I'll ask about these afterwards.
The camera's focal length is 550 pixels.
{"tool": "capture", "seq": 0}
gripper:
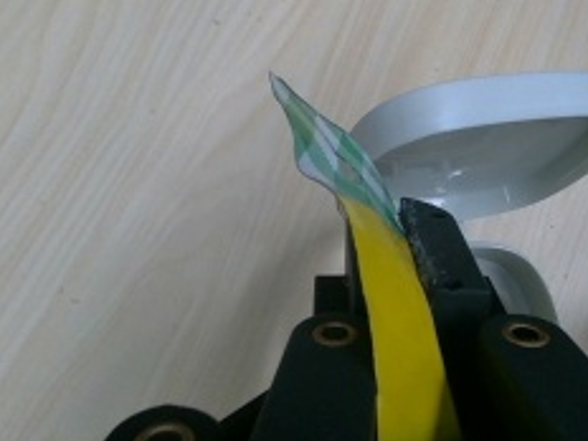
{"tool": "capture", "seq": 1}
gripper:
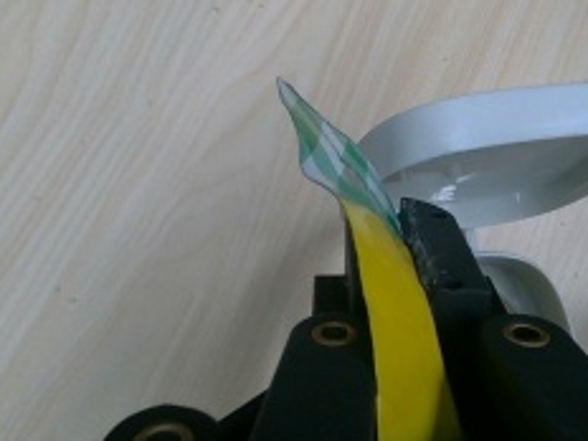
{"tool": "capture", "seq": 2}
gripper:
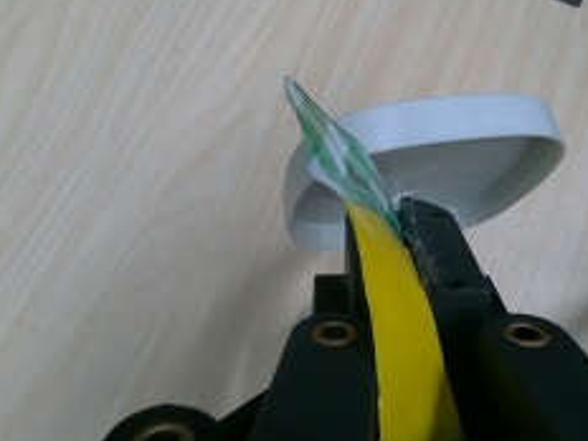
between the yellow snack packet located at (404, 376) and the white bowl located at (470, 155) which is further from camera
white bowl
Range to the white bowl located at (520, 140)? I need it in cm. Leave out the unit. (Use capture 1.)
10.6
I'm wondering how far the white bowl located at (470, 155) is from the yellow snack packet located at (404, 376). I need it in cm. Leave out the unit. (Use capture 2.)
9.9
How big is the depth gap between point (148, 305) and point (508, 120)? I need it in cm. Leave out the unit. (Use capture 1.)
16.6
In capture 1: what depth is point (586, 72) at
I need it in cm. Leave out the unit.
30.9
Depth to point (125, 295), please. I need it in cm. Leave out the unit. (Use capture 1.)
27.3
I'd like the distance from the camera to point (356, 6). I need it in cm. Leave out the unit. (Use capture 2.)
34.6
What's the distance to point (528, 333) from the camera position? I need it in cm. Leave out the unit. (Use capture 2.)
7.1
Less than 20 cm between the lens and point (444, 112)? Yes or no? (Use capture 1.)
Yes.
